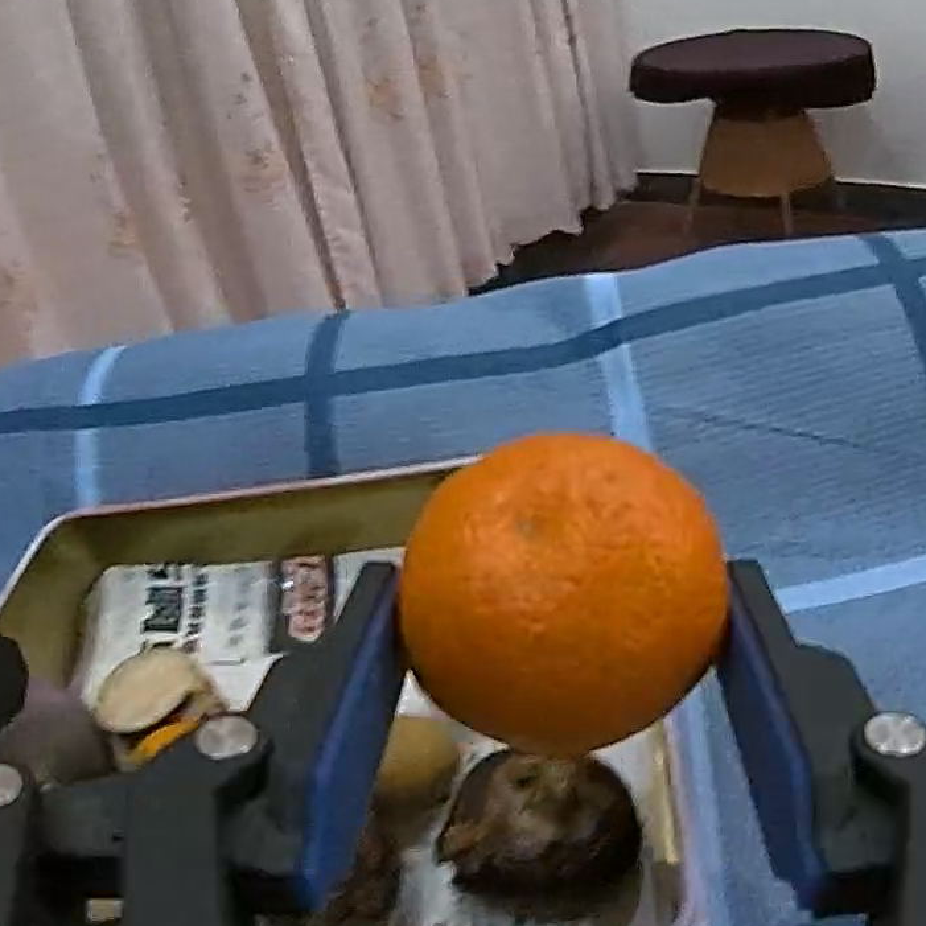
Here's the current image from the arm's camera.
How about the orange near 560,568, does it exceed 2 cm across? Yes
